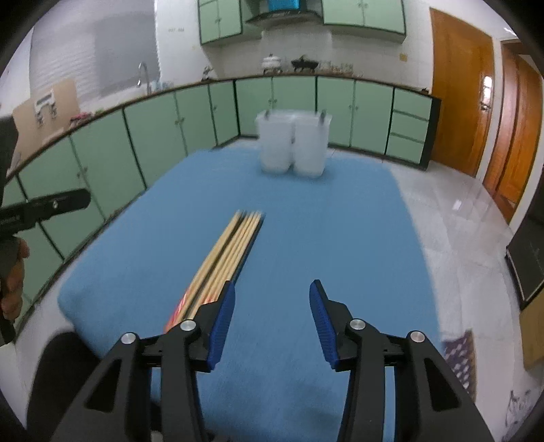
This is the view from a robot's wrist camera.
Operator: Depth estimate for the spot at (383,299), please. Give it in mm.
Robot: It's about 211 mm away.
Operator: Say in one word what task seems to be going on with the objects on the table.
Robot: Sorting
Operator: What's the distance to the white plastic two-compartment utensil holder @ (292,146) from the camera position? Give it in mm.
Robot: Approximately 411 mm.
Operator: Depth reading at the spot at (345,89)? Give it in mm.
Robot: Approximately 1513 mm.
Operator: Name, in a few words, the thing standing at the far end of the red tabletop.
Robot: The tabletop is blue; a white two-compartment holder.
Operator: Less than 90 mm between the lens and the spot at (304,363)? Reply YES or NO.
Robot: NO
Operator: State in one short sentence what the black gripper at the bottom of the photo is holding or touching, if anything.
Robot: The gripper isn't holding anything.
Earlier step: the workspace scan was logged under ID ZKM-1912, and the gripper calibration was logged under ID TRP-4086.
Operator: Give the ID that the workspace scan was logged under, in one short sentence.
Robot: The workspace scan was logged under ID ZKM-1912.
